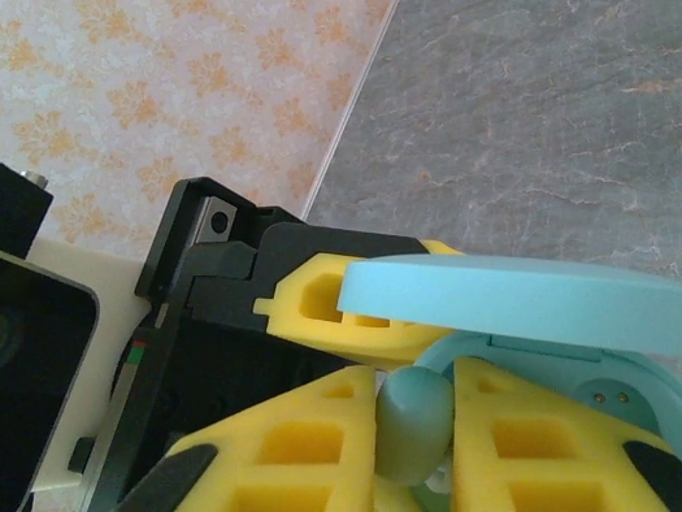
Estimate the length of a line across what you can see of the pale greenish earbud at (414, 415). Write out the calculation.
Physical size ≈ 1.8 cm
Edges: (413, 485), (416, 367)
Size in the image = √((416 − 413)² + (485 − 367)²) = 118 px
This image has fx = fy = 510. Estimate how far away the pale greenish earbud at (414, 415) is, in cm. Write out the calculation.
Distance from the camera = focal length × physical size / size in the image = 510 × 1.8 / 118 = 7.8 cm
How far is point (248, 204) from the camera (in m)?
0.151
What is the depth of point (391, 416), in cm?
7.7
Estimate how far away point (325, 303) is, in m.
0.114
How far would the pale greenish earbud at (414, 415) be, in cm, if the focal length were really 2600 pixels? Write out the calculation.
Distance from the camera = focal length × physical size / size in the image = 2600 × 1.8 / 118 = 39.7 cm
